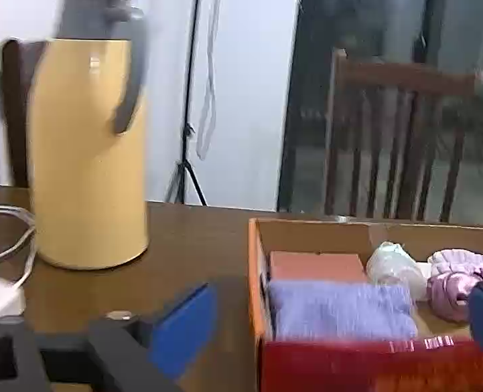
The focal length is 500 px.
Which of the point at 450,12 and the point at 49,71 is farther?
the point at 450,12

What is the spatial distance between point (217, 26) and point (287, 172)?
713 millimetres

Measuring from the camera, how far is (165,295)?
0.51 m

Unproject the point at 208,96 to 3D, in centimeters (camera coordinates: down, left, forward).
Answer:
(-39.4, 13.8, 198.3)

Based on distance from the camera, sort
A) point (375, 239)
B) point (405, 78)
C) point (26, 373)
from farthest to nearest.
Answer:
1. point (405, 78)
2. point (375, 239)
3. point (26, 373)

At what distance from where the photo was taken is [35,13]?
3.069 ft

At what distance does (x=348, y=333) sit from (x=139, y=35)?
13.20 inches

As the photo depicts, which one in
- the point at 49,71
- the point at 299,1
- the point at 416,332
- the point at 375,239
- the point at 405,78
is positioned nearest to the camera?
the point at 416,332

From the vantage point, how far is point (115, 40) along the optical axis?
1.587ft

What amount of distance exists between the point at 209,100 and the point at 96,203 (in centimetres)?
151.7

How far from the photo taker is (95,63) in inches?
19.01

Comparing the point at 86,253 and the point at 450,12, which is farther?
the point at 450,12

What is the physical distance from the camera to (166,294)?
0.51 m

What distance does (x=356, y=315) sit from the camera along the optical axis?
0.43m

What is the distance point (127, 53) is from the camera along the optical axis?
0.47 metres

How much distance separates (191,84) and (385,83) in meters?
0.78

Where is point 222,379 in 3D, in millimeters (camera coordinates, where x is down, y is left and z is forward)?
(149, 20, 391)

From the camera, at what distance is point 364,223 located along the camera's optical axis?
0.55 metres

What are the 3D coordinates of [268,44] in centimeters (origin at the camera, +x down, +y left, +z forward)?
(-59.8, -9.7, 192.1)

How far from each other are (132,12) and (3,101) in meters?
0.45

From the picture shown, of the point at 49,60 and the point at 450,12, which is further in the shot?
the point at 450,12

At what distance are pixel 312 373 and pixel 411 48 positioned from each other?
6.448 feet

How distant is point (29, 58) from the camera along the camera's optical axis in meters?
0.82
